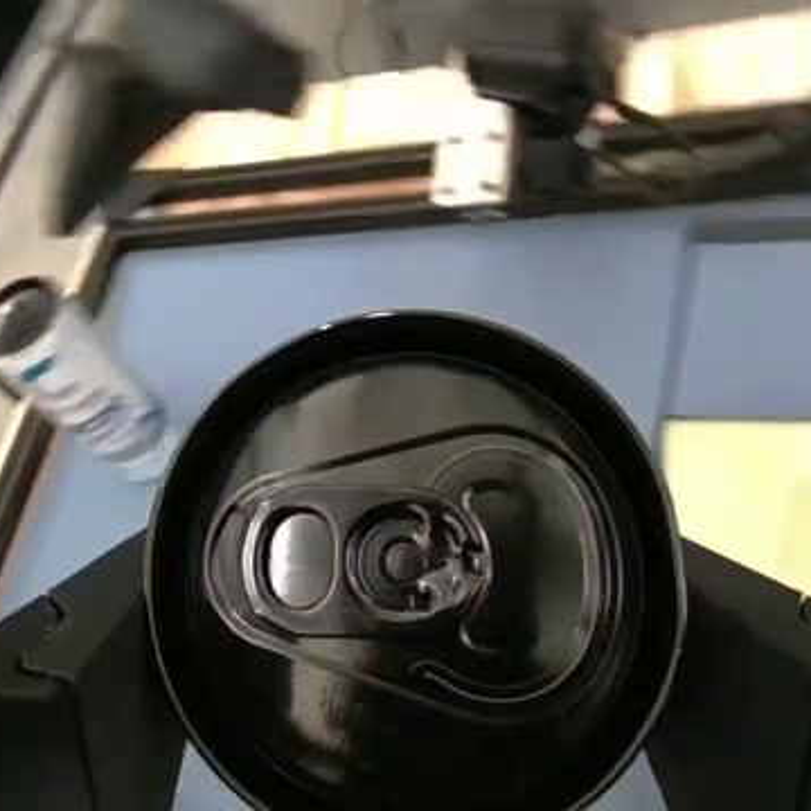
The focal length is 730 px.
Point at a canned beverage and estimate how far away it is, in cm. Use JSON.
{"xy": [39, 348], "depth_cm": 38.7}
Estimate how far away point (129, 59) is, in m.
0.211
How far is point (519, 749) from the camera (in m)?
0.076
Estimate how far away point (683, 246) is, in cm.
48.3
